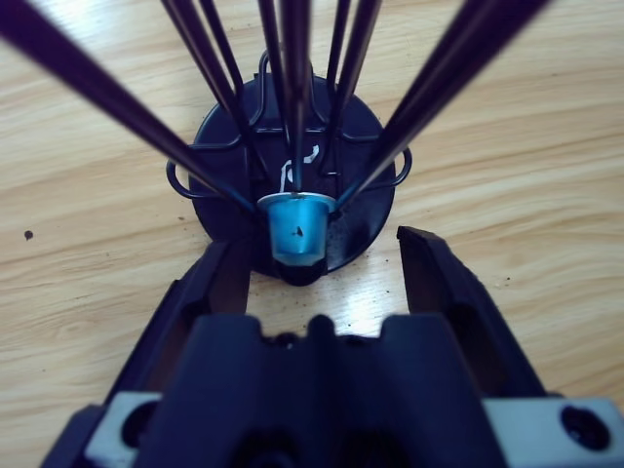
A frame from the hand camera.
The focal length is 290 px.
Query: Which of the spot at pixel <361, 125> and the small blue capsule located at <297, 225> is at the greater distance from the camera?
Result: the spot at pixel <361, 125>
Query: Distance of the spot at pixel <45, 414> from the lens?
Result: around 6.1 inches
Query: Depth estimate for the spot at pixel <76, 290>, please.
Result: around 6.2 inches
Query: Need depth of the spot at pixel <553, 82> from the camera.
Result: around 6.8 inches
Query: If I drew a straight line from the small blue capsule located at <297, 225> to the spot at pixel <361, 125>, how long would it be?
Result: around 2.9 inches
